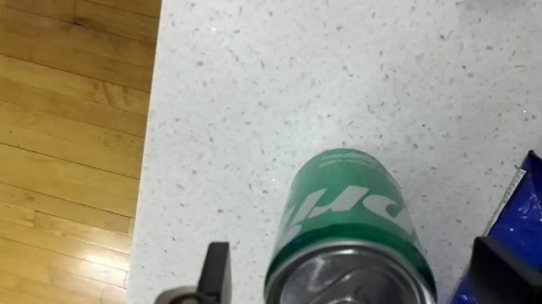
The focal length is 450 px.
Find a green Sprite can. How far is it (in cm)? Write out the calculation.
Position in the image: (348, 292)
Edges: (274, 252), (422, 249)
Size in pixels = √((422 − 274)² + (252 − 249)²) = 148 px
Physical size ≈ 4.7 cm
Distance = focal length × physical size / size in pixels = 450 × 4.7 / 148 = 14.3 cm
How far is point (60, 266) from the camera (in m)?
1.362
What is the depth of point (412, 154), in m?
0.224
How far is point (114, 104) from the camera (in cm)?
115.1
